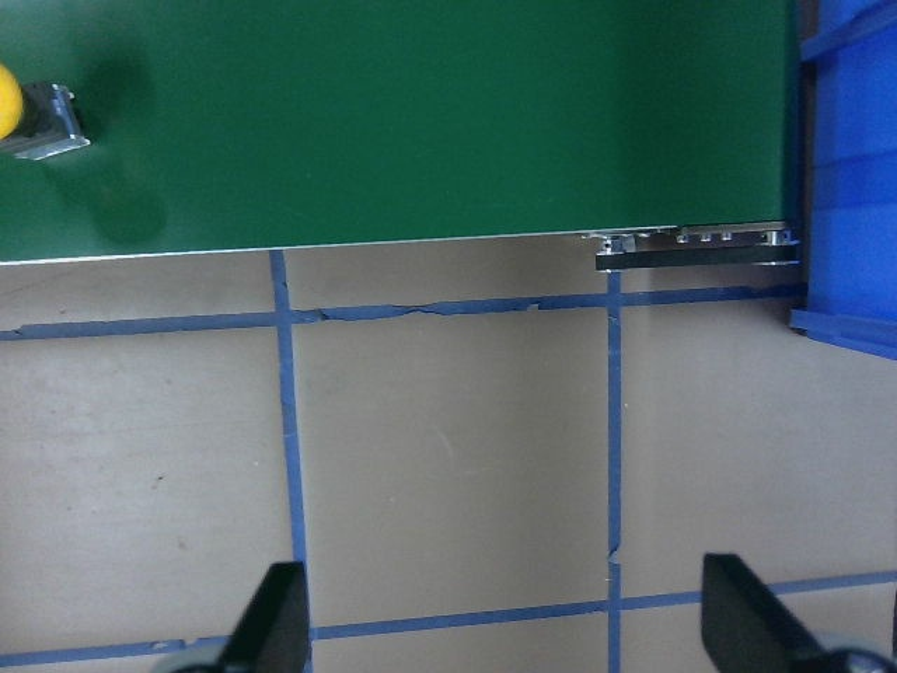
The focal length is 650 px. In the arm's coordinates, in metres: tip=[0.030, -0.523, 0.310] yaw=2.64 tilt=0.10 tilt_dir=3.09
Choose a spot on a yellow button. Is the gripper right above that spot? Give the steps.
Yellow button: pixel (10, 91)
Going straight down, the gripper lands at: (430, 387)
Error right in the picture ≈ -0.208 m
Error up in the picture ≈ 0.171 m
Picture right, in the arm's axes = (cos(yaw), sin(yaw)) = (cos(2.64), sin(2.64)) = (-0.877, 0.481)
Picture up, in the arm's axes = (-sin(yaw), cos(yaw)) = (-0.481, -0.877)
Move = error right × picture right + error up × picture up = -0.208 × (-0.877, 0.481) + 0.171 × (-0.481, -0.877) = (0.100, -0.250) m
Target = tip + move = (0.030, -0.523) + (0.100, -0.250) = (0.130, -0.773) m
Distance to move = √(0.100² + (-0.250)²) = 0.269 m
Lined up (within 0.02 m)? 0.269 ≥ 0.02, so no
